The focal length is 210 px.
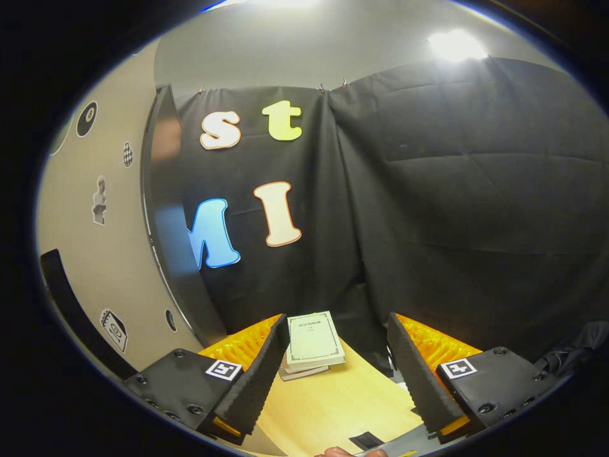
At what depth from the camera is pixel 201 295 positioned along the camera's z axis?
52.1 cm

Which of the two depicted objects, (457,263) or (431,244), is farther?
(431,244)

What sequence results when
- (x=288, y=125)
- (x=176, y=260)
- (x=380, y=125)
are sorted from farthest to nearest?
1. (x=288, y=125)
2. (x=380, y=125)
3. (x=176, y=260)

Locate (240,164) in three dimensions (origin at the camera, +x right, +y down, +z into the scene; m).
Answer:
(-0.290, -0.313, 0.823)

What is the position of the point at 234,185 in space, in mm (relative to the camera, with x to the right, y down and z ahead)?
(-304, -208, 816)

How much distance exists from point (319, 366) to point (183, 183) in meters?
0.88

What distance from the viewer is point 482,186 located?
435 mm

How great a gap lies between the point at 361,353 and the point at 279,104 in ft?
5.46

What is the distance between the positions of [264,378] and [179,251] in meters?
0.46

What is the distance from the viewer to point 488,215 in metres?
0.43

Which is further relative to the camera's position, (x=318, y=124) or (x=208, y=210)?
(x=318, y=124)

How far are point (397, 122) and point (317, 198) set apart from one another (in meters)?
0.53

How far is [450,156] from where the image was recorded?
1.677 feet

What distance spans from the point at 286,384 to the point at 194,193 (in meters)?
0.86

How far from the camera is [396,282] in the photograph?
782mm

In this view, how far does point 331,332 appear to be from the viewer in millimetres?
560

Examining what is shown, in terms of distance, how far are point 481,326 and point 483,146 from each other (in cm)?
73.6

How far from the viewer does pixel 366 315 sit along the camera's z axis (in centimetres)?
93.7

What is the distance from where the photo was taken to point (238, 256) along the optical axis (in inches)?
32.08

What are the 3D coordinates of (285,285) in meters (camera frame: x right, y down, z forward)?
(-0.095, 0.297, 0.897)

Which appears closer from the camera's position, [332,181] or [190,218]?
[190,218]

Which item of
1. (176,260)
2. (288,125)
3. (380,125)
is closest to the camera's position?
(176,260)

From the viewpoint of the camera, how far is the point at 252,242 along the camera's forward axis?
847 mm
